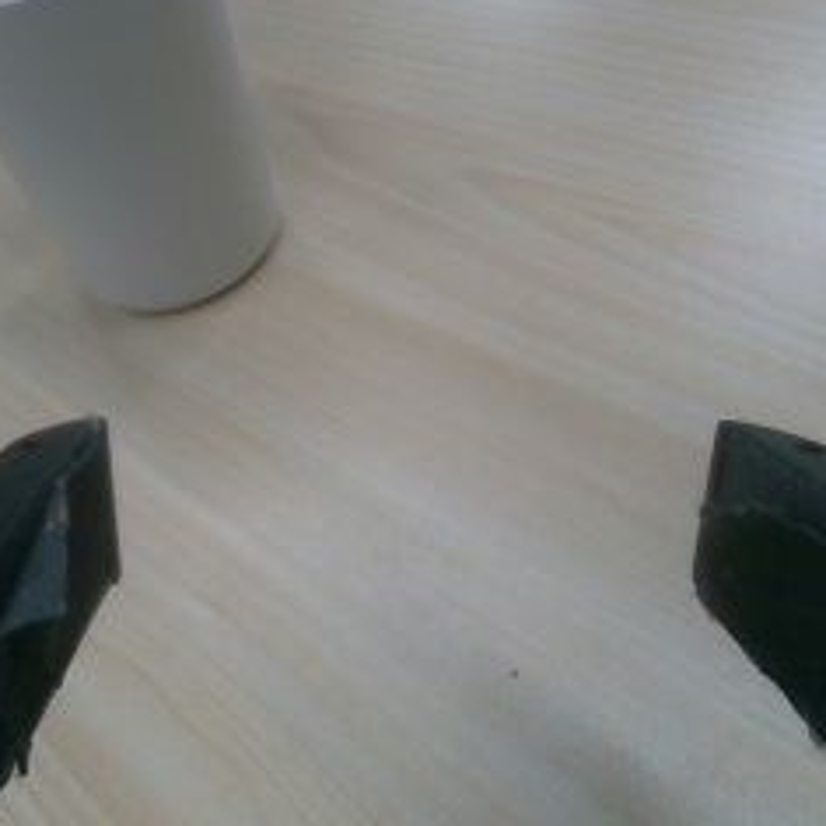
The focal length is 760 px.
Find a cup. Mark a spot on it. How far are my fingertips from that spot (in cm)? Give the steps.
Where the fingertips would meet: pixel (394, 450), depth ≈ 11.2 cm
Cup: pixel (92, 68), depth ≈ 18.4 cm
Ahead = object depth − fingertip depth = 18.4 − 11.2 = 7.2 cm
Right of the fingertips ≈ -6.8 cm
Down from the fingertips ≈ -8.9 cm
Distance = √(ahead² + right² + down²) = √(7.2² + (-6.8)² + (-8.9)²) = 13.3 cm
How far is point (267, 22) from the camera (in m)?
0.358
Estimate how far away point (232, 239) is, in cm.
23.3
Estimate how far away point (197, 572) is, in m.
0.180
